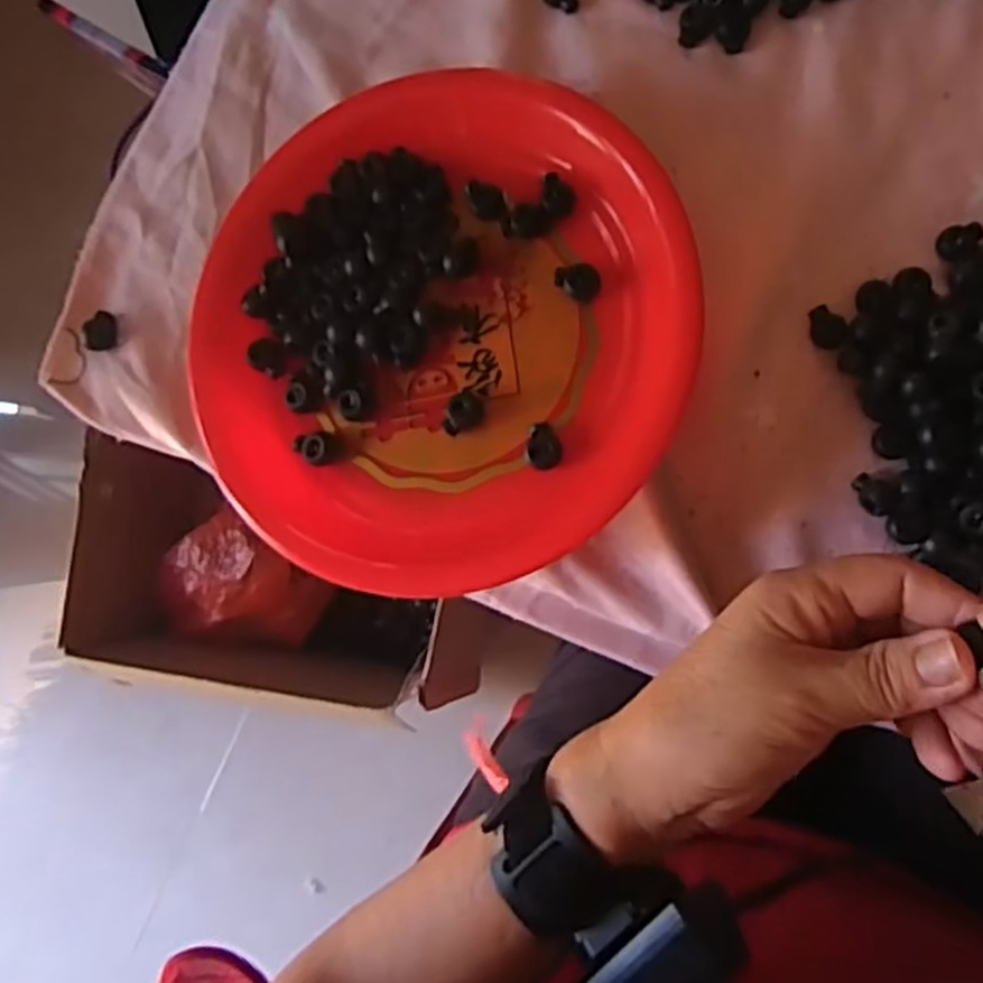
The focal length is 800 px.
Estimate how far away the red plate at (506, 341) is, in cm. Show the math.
Edges: (454, 68), (451, 598)
Real span ≈ 27.3 cm
Span in pixels = √((454 − 451)² + (598 − 68)²) = 530 px
Distance from the camera = focal length × real span ÷ span in pixels = 800 × 27.3 ÷ 530 = 41.2 cm
